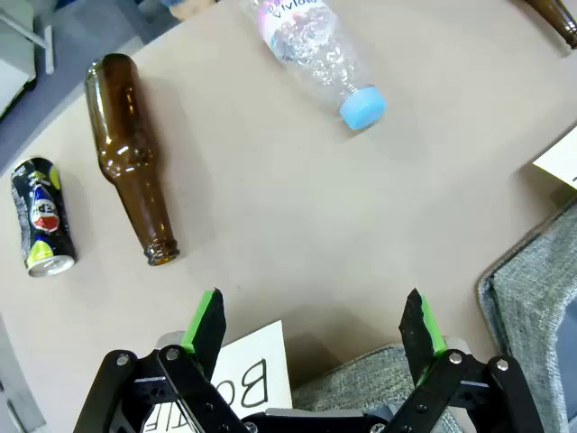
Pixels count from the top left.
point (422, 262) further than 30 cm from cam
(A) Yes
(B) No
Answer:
B
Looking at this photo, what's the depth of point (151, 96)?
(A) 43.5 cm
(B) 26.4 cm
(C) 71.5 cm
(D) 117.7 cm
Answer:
B
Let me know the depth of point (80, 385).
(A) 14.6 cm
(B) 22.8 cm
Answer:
B
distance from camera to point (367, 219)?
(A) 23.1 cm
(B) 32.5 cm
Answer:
A
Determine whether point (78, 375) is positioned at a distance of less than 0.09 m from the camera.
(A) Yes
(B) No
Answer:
B
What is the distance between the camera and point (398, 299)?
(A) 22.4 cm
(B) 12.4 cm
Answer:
A
